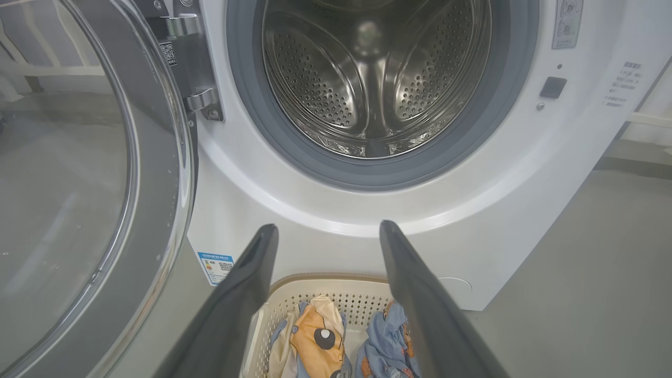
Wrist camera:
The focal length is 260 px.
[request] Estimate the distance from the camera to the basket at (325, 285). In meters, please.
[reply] 0.461 m
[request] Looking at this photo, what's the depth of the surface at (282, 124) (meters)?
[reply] 0.334 m
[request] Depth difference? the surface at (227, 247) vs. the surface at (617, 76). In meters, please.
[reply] 0.218 m
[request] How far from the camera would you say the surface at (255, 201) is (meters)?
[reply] 0.387 m
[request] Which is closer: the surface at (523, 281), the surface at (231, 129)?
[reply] The surface at (231, 129)
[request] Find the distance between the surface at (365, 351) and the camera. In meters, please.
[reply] 0.430 m
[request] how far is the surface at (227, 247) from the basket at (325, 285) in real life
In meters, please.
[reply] 0.188 m
